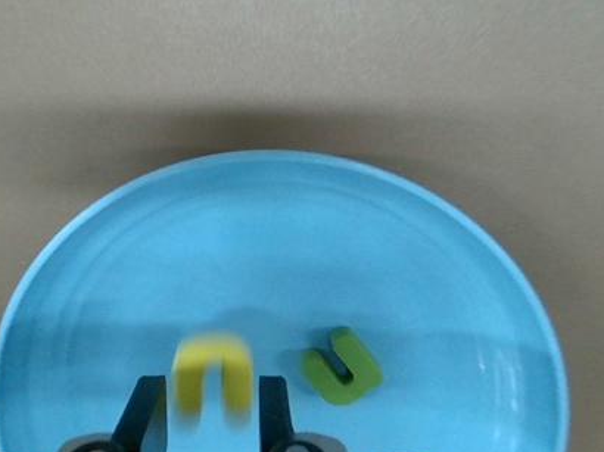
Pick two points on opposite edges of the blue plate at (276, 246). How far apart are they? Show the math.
True span ≈ 18.0 cm
Edges: (15, 294), (562, 359)
Span in pixels = √((562 − 15)² + (359 − 294)²) = 551 px
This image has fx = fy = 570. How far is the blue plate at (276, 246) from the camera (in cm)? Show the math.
Distance = focal length × true span ÷ span in pixels = 570 × 18.0 ÷ 551 = 18.6 cm
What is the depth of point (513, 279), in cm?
18.0
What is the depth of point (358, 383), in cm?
20.2
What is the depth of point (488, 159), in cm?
19.4
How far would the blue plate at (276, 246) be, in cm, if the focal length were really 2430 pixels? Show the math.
Distance = focal length × true span ÷ span in pixels = 2430 × 18.0 ÷ 551 = 79.4 cm
